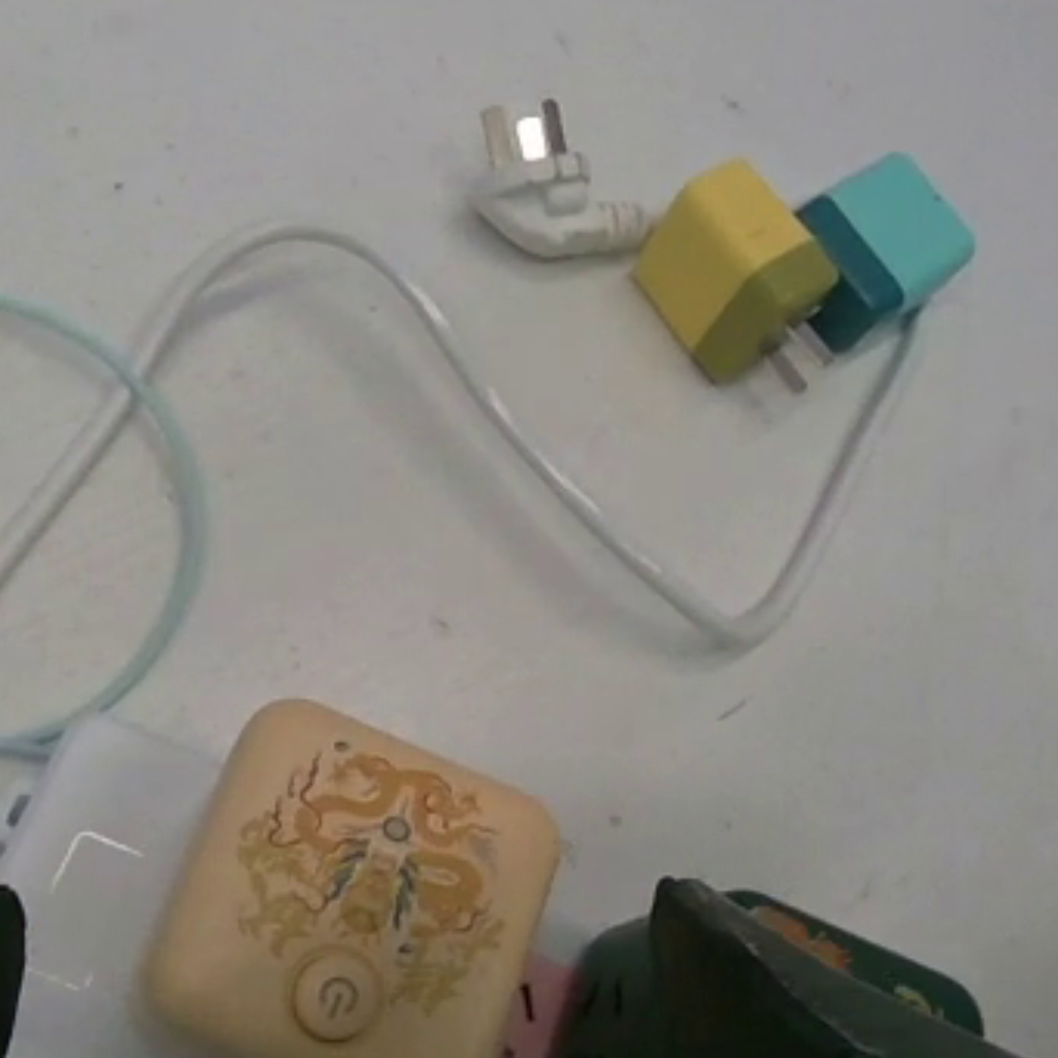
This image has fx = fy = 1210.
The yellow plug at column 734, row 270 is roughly 4.2 cm across.
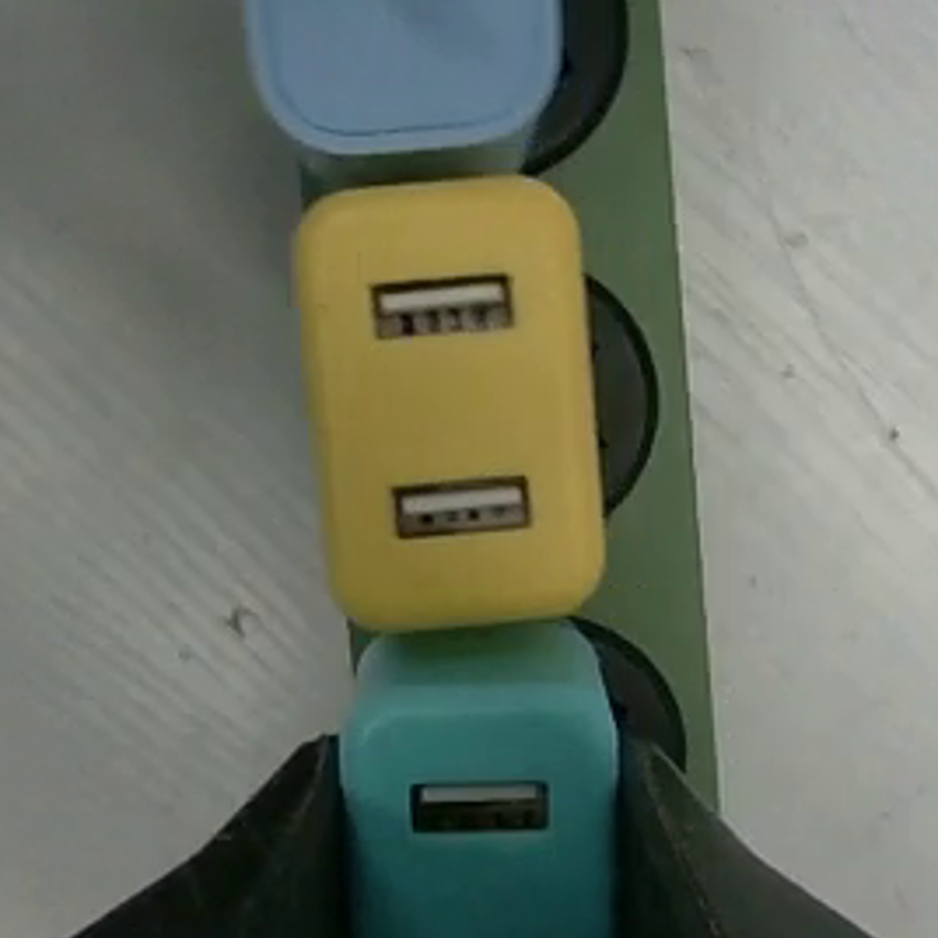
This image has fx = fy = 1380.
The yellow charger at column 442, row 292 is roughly 2.4 cm across.
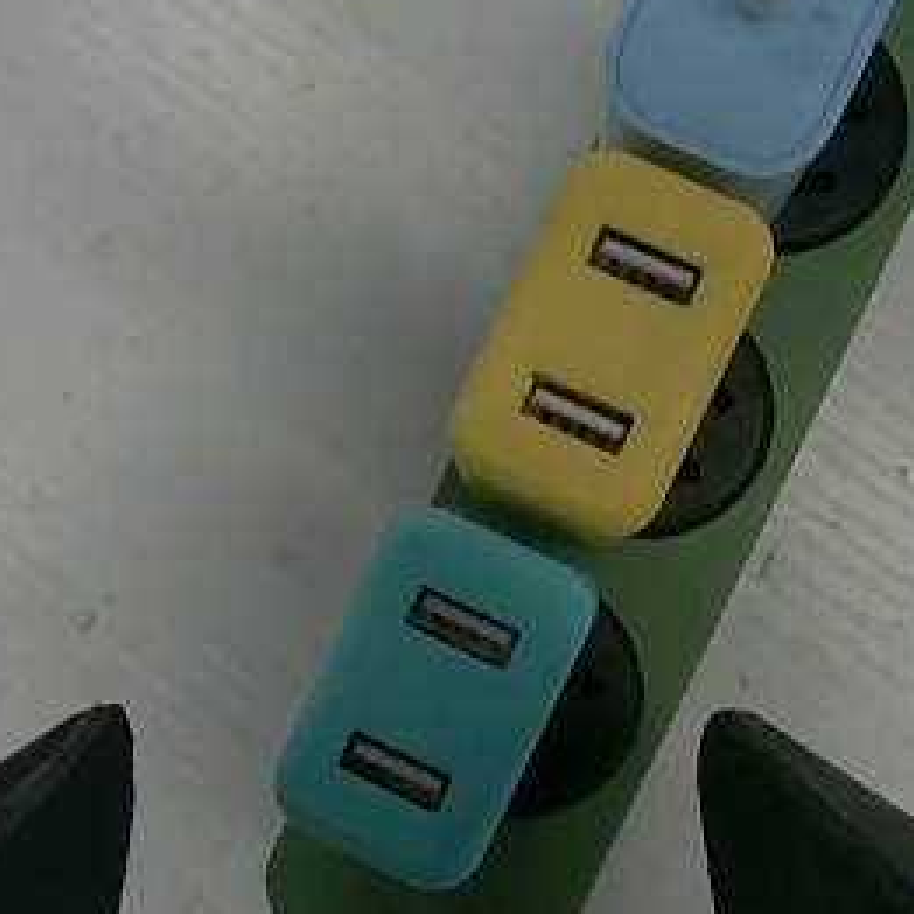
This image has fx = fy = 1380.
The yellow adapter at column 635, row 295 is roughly 2.4 cm across.
